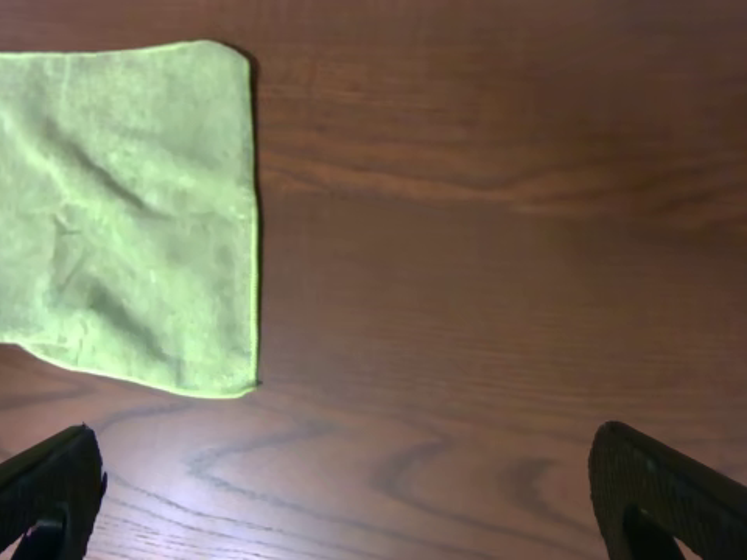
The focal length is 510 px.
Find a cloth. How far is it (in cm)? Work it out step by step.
Location: (87, 254)
Edge pixels: (75, 368), (80, 53)
Apparent span = √((80 - 75)² + (368 - 53)²) = 315 px
Physical span ≈ 27.7 cm
Depth = focal length × physical span / apparent span = 510 × 27.7 / 315 = 44.8 cm
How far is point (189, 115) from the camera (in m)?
0.43
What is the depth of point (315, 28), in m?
0.43
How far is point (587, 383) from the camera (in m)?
0.36
